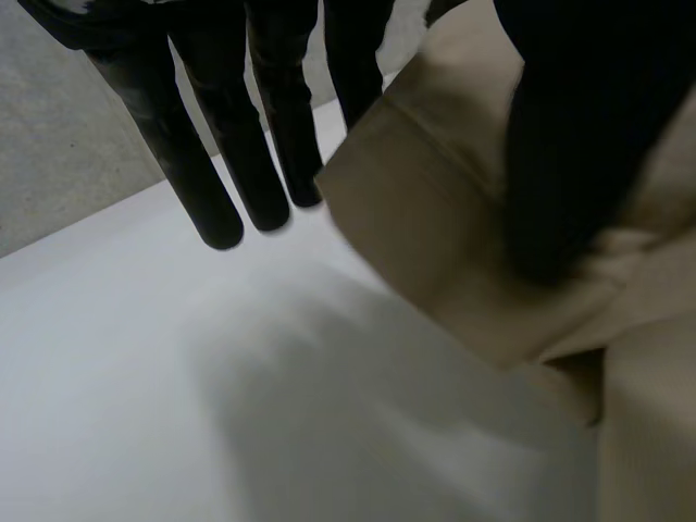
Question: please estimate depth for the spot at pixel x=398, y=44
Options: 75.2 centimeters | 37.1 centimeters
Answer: 75.2 centimeters

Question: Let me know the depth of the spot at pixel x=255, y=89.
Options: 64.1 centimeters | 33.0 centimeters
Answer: 64.1 centimeters

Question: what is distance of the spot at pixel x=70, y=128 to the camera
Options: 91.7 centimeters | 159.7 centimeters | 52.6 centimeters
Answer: 52.6 centimeters

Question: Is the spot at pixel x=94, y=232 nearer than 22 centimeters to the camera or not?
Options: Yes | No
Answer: No

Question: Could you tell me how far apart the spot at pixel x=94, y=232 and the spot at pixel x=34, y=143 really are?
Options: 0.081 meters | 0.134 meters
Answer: 0.134 meters

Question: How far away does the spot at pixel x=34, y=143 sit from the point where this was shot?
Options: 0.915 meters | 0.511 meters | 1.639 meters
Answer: 0.511 meters

